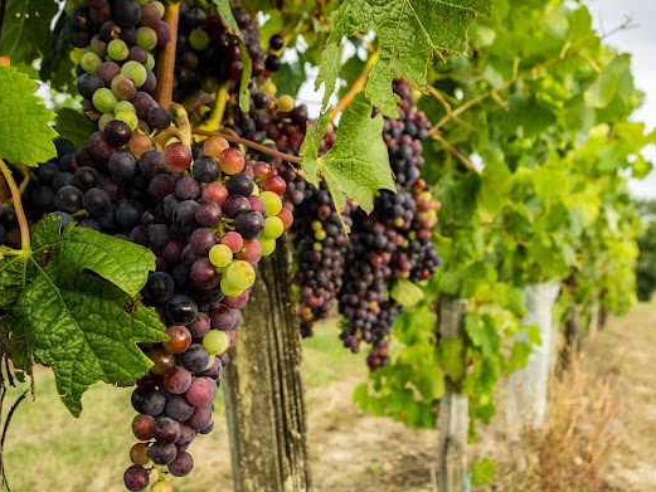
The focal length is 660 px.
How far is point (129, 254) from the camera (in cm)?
35.7
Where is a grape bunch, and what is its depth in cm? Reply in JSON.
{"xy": [190, 267], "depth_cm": 37.0}
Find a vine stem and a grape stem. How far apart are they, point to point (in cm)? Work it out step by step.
Vine stem: pixel (168, 49), depth ≈ 45.7 cm
Grape stem: pixel (249, 145), depth ≈ 43.3 cm
Gap across the image ≈ 9.2 cm
Depth gap = 45.7 - 43.3 = 2.4 cm
Distance = √(gap across the image² + depth gap²) = √(9.2² + 2.4²) = 9.5 cm
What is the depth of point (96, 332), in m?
0.365
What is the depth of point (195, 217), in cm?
36.4
